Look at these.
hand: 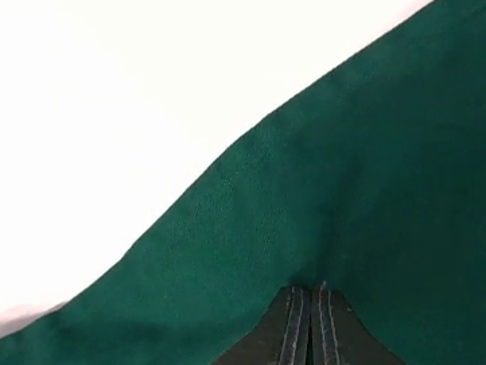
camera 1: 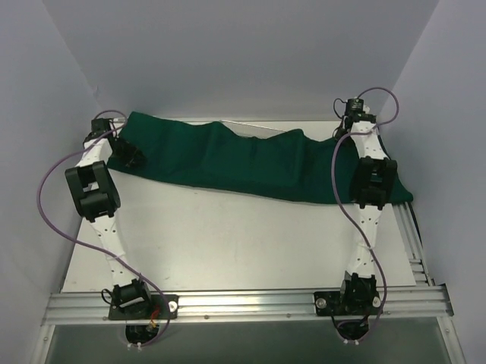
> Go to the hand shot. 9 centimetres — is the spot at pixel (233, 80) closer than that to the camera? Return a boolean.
false
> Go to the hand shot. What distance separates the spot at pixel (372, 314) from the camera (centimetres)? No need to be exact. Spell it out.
sixteen centimetres
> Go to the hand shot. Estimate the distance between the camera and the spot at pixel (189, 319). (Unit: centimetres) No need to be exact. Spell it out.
eighteen centimetres
